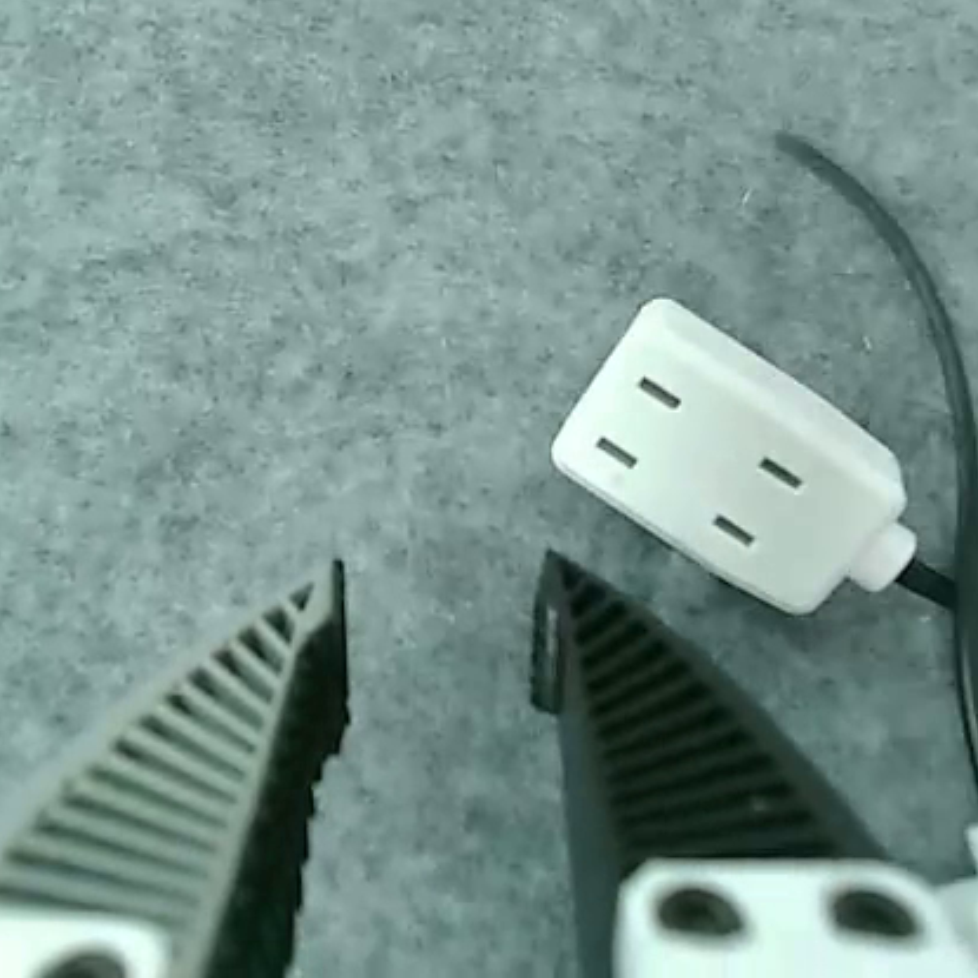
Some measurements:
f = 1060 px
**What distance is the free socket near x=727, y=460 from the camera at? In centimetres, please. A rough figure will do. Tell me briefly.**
The free socket near x=727, y=460 appears at a camera distance of 16 centimetres.

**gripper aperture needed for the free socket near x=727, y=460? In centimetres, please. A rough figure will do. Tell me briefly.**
The free socket near x=727, y=460 is approximately 3 centimetres in width.

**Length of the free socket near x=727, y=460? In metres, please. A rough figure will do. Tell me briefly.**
Measured along its longest side, the free socket near x=727, y=460 is about 0.06 metres.

